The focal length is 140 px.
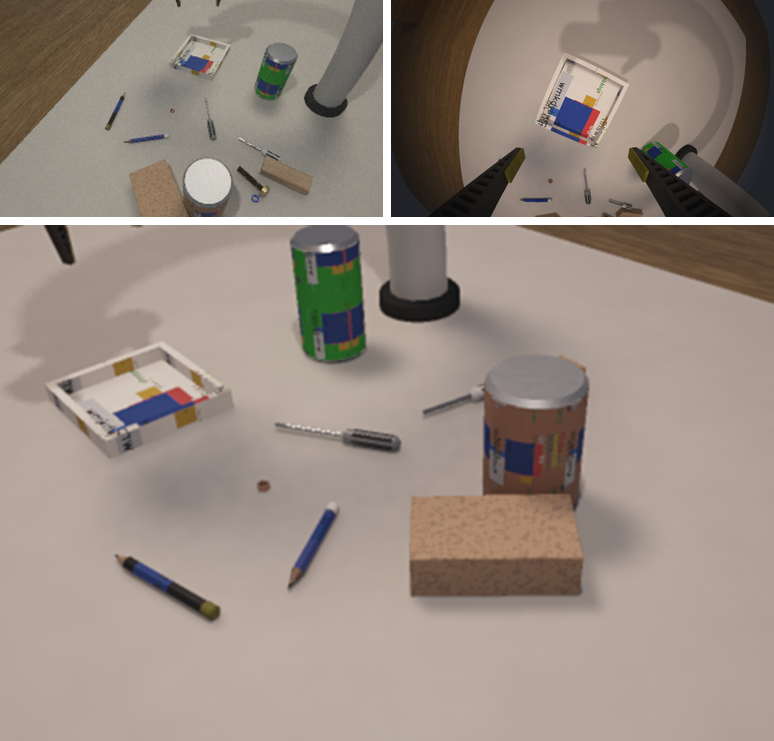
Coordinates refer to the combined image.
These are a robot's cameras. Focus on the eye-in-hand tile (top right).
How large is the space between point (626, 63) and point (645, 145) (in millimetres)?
180

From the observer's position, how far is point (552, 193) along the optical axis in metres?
0.294

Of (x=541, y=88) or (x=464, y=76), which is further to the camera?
(x=464, y=76)

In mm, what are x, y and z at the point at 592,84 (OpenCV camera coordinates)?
(18, -43, 244)

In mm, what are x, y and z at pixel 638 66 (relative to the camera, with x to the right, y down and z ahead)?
(109, -81, 244)

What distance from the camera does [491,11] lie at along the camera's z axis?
20.1 cm

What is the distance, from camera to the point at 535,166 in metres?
0.276

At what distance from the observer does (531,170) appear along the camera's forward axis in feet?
0.911

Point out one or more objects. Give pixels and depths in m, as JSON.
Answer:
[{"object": "tray", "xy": [580, 101], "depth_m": 0.249}, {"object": "block", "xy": [628, 213], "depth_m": 0.302}, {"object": "nut", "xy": [550, 181], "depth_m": 0.284}, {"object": "pencil", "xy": [536, 200], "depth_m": 0.289}, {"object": "screwdriver", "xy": [587, 191], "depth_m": 0.285}, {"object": "can", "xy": [668, 161], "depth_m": 0.197}]

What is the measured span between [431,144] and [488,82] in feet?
5.890

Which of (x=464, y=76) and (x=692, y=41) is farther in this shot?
(x=464, y=76)

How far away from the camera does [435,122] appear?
2.736 ft

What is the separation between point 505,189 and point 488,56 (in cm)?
33.8

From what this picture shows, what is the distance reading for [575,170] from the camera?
28.2 centimetres

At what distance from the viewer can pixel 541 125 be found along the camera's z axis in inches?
9.37

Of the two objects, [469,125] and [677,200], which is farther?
[469,125]

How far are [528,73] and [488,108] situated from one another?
4.66 inches

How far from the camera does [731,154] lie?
3.812 feet
